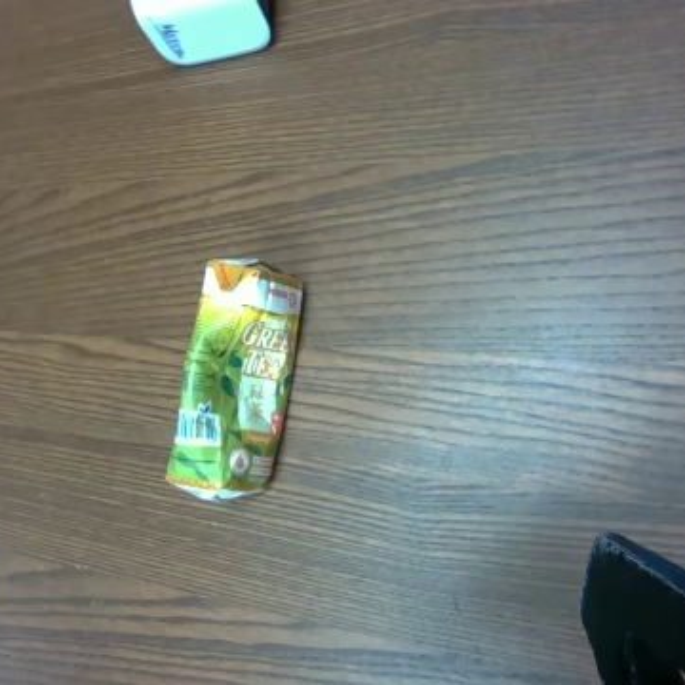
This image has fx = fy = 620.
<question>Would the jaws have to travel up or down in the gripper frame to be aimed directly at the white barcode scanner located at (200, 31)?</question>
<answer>up</answer>
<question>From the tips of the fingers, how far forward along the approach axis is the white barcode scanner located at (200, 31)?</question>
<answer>406 mm</answer>
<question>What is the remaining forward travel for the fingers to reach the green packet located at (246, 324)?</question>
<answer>254 mm</answer>
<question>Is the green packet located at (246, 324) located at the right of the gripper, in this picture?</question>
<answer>no</answer>
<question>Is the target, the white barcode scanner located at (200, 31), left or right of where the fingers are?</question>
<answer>left</answer>
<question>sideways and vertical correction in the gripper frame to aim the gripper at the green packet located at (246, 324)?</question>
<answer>22 mm to the left; 68 mm down</answer>
